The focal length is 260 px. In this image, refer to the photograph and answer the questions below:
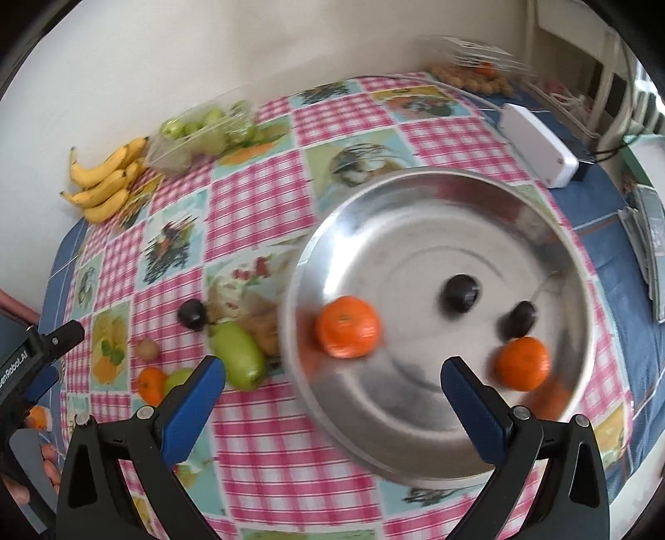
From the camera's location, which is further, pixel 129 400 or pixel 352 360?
pixel 129 400

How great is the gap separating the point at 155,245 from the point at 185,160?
0.134 meters

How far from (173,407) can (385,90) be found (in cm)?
45.1

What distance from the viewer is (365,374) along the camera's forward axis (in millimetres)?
170

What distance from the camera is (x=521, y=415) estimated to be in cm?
5.8

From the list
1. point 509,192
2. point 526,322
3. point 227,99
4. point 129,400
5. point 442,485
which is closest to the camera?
point 442,485

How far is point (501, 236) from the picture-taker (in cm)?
18.2

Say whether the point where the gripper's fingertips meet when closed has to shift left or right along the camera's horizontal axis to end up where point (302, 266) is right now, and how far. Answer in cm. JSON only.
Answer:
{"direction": "left", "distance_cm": 2.1}

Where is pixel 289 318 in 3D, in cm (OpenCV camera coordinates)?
(-2.7, 2.2, 16.4)

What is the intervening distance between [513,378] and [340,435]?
0.115 m

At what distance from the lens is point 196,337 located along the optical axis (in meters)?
0.211

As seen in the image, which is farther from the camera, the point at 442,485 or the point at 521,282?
the point at 521,282

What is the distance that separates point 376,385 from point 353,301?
2.44 inches

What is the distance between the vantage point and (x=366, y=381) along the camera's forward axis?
0.551ft

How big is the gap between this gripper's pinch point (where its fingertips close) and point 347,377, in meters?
0.050

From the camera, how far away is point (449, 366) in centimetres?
9.7

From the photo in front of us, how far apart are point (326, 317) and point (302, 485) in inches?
5.06

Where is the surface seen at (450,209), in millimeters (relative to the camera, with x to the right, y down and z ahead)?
(105, -67, 199)

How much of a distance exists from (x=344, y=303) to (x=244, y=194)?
19.0cm

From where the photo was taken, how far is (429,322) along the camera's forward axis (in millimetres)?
175

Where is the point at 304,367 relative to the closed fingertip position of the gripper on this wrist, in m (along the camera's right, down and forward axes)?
(-0.018, 0.015, 0.024)

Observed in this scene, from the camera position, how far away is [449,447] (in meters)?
0.131

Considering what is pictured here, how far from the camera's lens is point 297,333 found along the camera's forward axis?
0.535ft

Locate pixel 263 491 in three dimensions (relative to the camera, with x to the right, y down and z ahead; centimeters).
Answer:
(-5.3, 16.0, 14.5)

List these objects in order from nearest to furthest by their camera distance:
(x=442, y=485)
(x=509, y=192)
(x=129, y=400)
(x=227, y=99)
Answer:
1. (x=442, y=485)
2. (x=509, y=192)
3. (x=129, y=400)
4. (x=227, y=99)

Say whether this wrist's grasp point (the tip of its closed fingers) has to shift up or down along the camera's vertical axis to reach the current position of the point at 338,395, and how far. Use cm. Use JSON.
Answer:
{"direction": "down", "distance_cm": 3.6}

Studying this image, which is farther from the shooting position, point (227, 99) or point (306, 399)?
point (227, 99)
